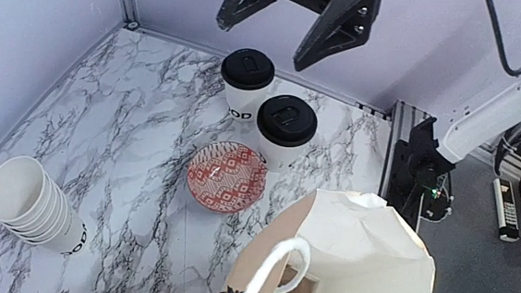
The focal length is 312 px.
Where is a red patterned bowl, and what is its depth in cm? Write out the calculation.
Pixel: (225, 176)
Edge pixels: (187, 178), (265, 178)
Size in pixels = 265 - 187 = 78 px
Real size ≈ 11.7 cm
Distance from the camera = focal length * real size / size in pixels = 312 * 11.7 / 78 = 46.8 cm
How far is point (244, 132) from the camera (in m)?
0.569
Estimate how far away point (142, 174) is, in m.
0.516
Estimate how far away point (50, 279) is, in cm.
40.4
